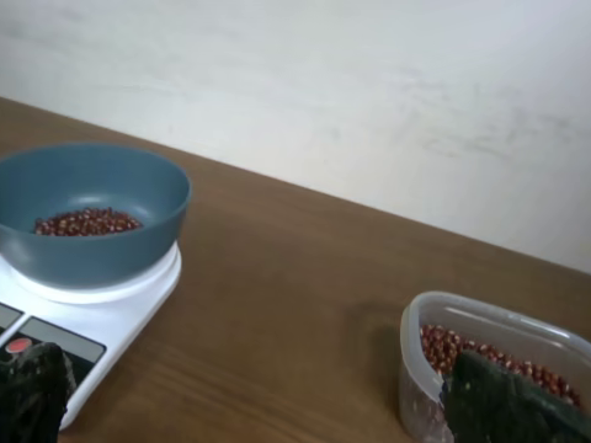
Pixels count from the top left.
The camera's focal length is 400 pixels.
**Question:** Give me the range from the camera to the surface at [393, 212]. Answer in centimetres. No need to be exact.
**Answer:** 64

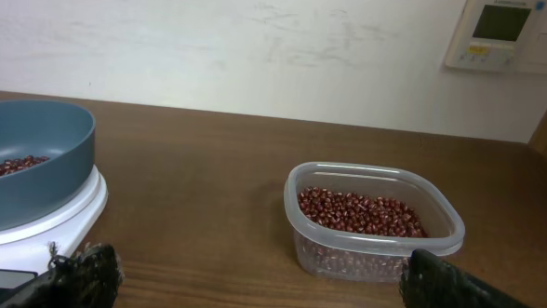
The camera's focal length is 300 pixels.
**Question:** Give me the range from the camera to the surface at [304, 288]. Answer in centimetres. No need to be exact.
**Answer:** 28

